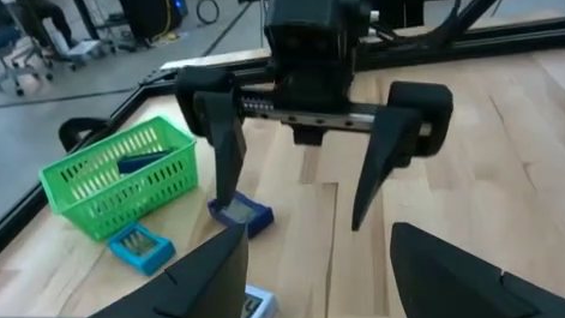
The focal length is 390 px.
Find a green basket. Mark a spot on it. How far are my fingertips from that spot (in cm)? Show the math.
Where the fingertips would meet: at (322, 237), depth ≈ 11.0 cm
Green basket: at (103, 199), depth ≈ 37.6 cm
Forward = object depth − fingertip depth = 37.6 − 11.0 = 26.6 cm
Right of the fingertips ≈ -18.8 cm
Down from the fingertips ≈ 1.1 cm
Straight-line distance = √(forward² + right² + down²) = √(26.6² + (-18.8)² + 1.1²) = 32.6 cm
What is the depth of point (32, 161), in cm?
258.9
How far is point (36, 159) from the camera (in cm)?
261.1
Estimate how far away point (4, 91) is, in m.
3.938
